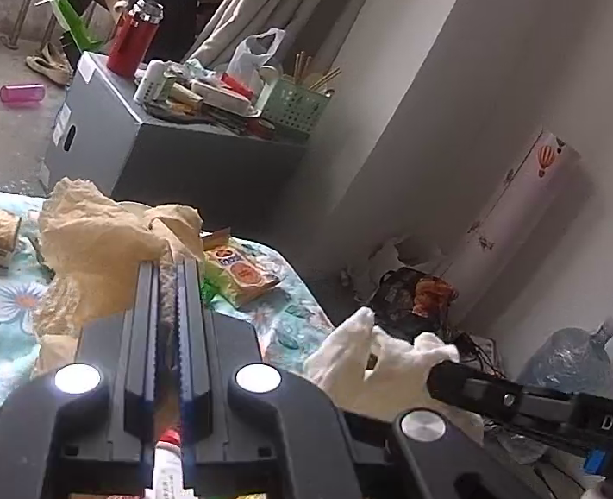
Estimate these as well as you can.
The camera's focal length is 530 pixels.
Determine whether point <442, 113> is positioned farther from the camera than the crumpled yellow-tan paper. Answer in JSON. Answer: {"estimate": true}
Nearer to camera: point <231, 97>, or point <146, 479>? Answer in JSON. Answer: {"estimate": "point <146, 479>"}
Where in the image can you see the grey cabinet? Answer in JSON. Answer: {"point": [167, 151]}
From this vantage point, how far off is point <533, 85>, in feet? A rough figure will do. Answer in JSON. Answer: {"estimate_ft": 6}
